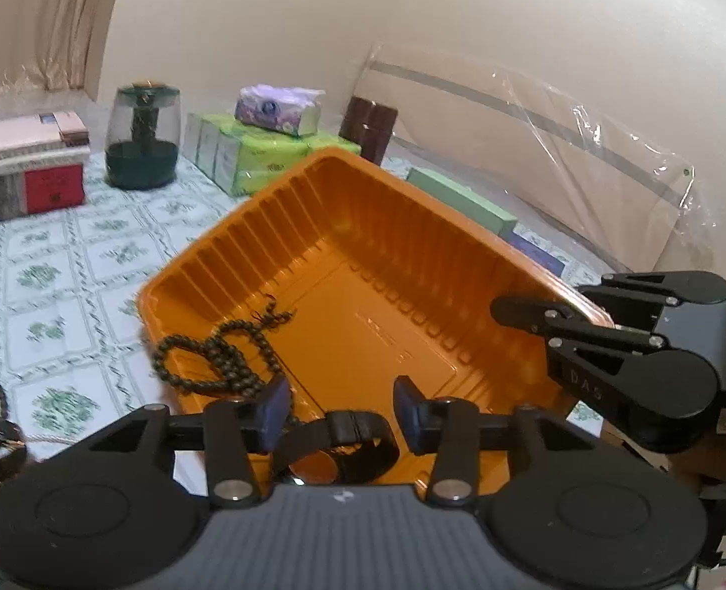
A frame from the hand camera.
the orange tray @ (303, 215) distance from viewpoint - 30.4cm.
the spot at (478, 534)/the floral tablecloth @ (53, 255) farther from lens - The floral tablecloth @ (53, 255).
